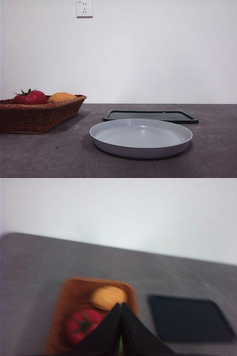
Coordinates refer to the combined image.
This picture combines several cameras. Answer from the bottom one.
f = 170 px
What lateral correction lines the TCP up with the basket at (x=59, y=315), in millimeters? 137 to the left
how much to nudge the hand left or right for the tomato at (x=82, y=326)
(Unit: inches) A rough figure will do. 3 to the left
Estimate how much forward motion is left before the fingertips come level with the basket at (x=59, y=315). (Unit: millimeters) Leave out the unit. 208
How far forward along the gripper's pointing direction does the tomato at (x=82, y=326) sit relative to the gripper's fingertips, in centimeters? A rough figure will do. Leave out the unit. 18
